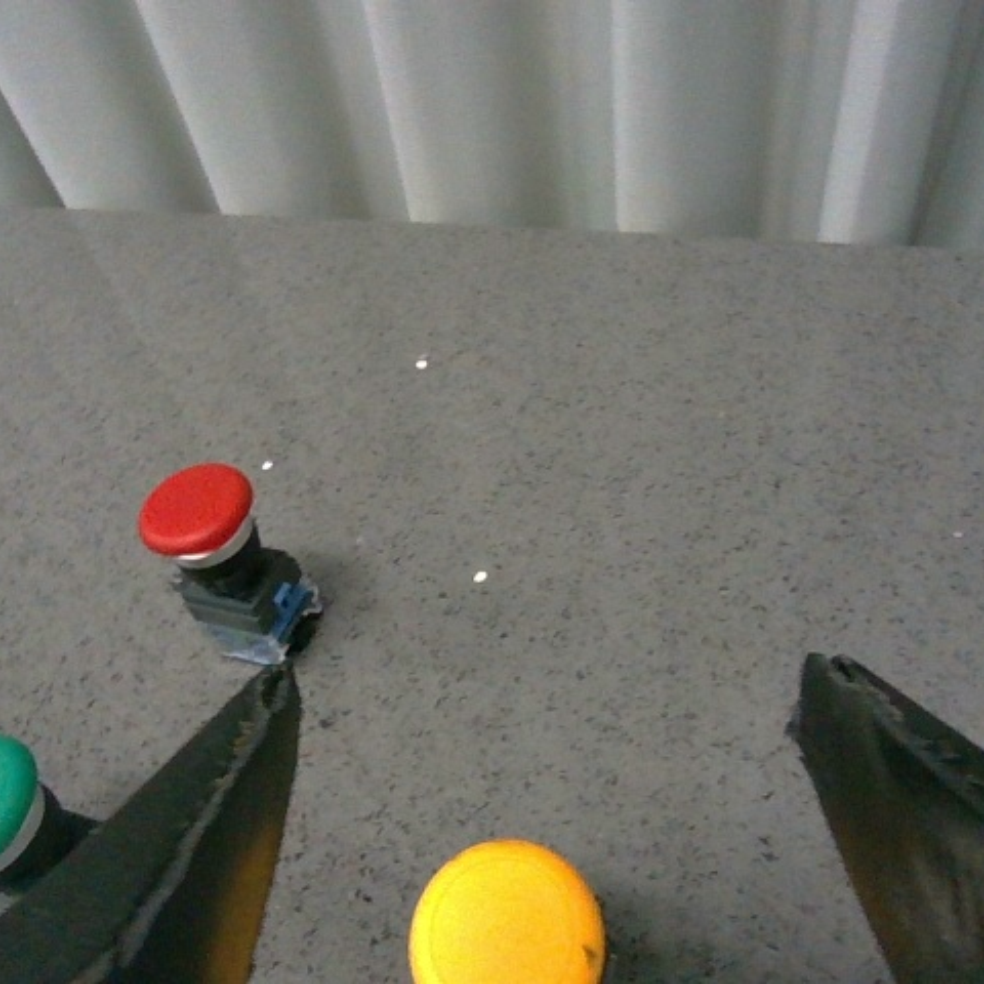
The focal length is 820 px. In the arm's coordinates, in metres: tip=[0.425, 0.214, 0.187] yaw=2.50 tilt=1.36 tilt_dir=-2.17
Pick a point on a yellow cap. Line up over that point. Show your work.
Yellow cap: at (507, 913)
Spot straight below the gripper: (582, 937)
Offset right in the picture: about -0.014 m
Offset up in the picture: about 0.004 m
Picture right, in the arm's axes = (cos(yaw), sin(yaw)) = (cos(2.50), sin(2.50)) = (-0.801, 0.598)
Picture up, in the arm's axes = (-sin(yaw), cos(yaw)) = (-0.598, -0.801)
Move = offset right * picture right + offset up * picture up = -0.014 * (-0.801, 0.598) + 0.004 * (-0.598, -0.801) = (0.009, -0.012) m
Target = tip + move = (0.425, 0.214) + (0.009, -0.012) = (0.434, 0.202) m
Distance to move = sqrt(0.009^2 + (-0.012)^2) = 0.015 m
Lined up before moving (within 0.02 m)? 0.015 < 0.02, so yes
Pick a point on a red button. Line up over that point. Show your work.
Red button: at (197, 507)
Spot straight below the gripper: (582, 937)
Offset right in the picture: about -0.109 m
Offset up in the picture: about 0.132 m
Picture right, in the arm's axes = (cos(yaw), sin(yaw)) = (cos(2.50), sin(2.50)) = (-0.801, 0.598)
Picture up, in the arm's axes = (-sin(yaw), cos(yaw)) = (-0.598, -0.801)
Move = offset right * picture right + offset up * picture up = -0.109 * (-0.801, 0.598) + 0.132 * (-0.598, -0.801) = (0.008, -0.171) m
Target = tip + move = (0.425, 0.214) + (0.008, -0.171) = (0.433, 0.043) m
Distance to move = sqrt(0.008^2 + (-0.171)^2) = 0.171 m
Lined up before moving (within 0.02 m)? 0.171 >= 0.02, so no
